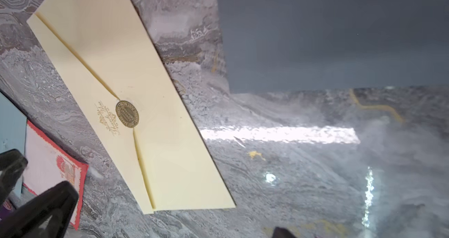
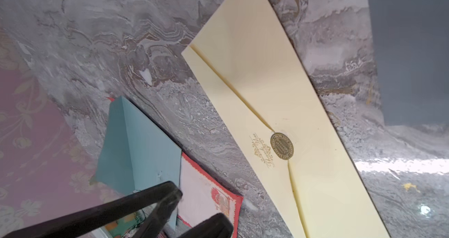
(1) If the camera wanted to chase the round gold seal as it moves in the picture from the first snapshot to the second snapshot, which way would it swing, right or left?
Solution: right
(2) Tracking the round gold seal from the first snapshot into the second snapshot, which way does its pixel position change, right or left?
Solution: right
